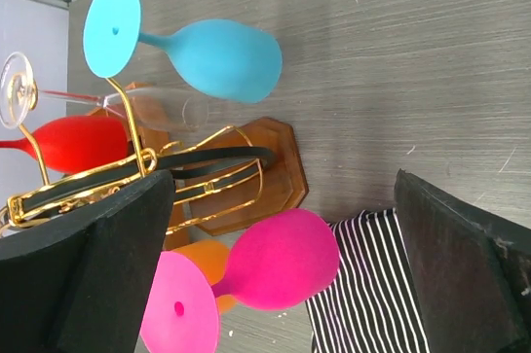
**Question:** What's the depth of the black-and-white striped cloth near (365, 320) in this frame? Tell me briefly.
**Answer:** Its depth is about 16.4 inches.

**Question:** From the wrist camera, does the black-and-white striped cloth show up left or right of the gripper? Tell me briefly.
**Answer:** From what I can see, right.

